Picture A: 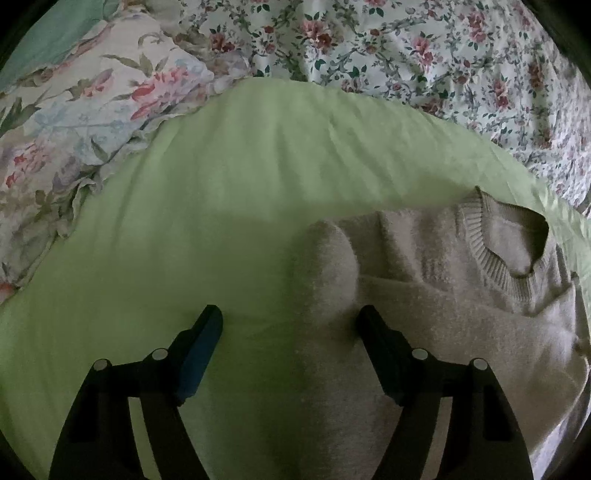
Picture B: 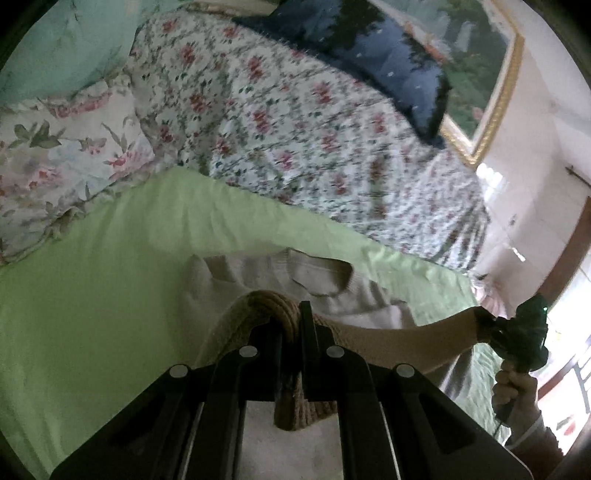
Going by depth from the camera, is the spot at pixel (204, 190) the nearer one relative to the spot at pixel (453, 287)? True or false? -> True
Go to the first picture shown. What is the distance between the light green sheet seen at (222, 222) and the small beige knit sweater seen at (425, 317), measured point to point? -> 5.4 inches
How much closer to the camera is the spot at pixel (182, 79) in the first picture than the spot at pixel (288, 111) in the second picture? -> 8.0 inches
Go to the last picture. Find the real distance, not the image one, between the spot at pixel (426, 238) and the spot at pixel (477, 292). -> 38.1 inches
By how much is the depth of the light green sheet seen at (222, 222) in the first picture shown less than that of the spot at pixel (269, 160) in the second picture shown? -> 12.5 inches
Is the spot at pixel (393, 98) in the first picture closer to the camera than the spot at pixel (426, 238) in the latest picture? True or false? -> True
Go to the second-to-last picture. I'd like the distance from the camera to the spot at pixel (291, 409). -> 3.7 inches
